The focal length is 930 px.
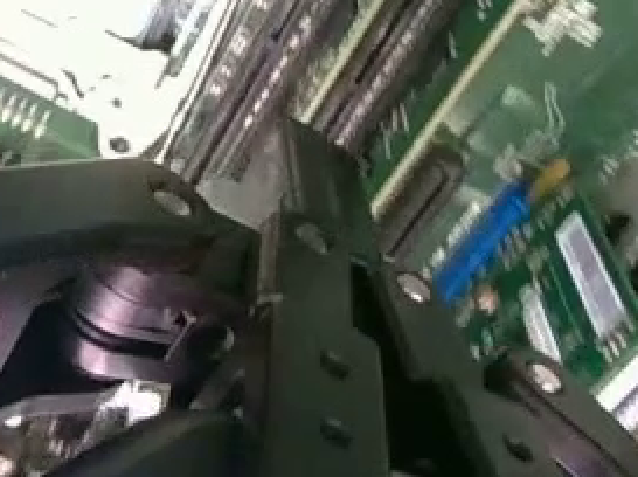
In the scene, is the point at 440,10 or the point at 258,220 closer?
the point at 258,220

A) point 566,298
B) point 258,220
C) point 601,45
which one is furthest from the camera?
point 601,45

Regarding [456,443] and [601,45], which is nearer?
[456,443]

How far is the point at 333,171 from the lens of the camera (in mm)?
149

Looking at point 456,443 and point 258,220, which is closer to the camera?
point 456,443

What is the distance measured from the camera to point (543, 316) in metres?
0.184

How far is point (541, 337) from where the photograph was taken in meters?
0.181

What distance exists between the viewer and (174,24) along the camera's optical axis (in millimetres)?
195

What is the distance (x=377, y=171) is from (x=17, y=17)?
86 millimetres

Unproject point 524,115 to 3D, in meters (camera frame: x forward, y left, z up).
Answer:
(0.210, -0.045, 0.027)

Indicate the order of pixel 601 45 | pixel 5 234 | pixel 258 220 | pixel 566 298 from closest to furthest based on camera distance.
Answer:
1. pixel 5 234
2. pixel 258 220
3. pixel 566 298
4. pixel 601 45

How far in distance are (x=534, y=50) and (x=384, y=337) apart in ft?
0.348

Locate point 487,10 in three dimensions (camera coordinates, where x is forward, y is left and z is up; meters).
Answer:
(0.185, -0.033, 0.045)

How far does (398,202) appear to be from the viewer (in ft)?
0.721

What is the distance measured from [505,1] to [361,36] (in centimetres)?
3.3

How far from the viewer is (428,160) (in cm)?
21.4

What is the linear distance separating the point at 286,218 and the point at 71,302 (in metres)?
0.032

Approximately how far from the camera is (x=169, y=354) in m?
0.111

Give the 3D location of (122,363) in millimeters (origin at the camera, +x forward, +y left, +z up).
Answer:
(107, 23, -15)

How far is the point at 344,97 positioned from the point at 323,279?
0.323 feet

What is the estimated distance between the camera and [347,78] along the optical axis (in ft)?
0.669

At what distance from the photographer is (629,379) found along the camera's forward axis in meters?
0.160
